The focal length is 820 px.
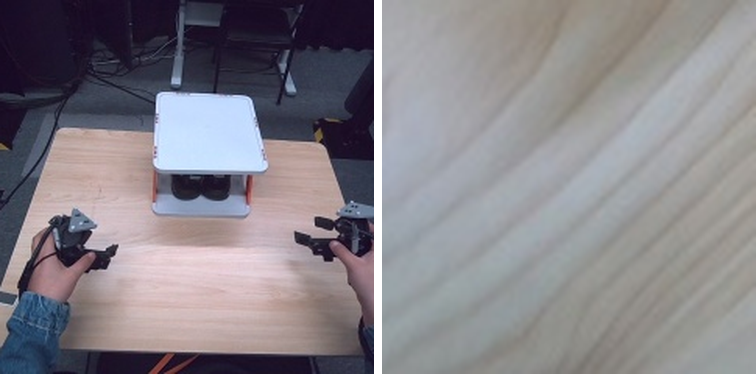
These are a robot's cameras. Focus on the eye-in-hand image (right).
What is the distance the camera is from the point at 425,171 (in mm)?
178

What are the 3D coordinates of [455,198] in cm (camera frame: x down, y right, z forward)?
(0.2, -2.5, 17.6)

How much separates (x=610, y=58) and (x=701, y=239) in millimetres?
48

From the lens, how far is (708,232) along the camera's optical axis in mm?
180

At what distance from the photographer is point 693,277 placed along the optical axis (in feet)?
0.575

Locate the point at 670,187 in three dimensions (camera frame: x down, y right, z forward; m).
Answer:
(0.000, 0.021, 0.183)

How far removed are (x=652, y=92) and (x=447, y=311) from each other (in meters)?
0.069

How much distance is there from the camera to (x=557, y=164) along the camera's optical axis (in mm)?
182

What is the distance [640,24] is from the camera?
20.0 centimetres

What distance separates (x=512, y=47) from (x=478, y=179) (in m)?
0.035

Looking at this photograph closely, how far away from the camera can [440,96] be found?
0.186 metres

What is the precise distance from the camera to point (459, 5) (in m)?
0.197

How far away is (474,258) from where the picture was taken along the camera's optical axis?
0.171 m

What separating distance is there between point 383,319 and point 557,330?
0.115 feet

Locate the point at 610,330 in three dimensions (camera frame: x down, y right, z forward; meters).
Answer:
(0.029, 0.008, 0.168)

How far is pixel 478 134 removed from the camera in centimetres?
18.3

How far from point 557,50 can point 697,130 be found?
0.037 meters
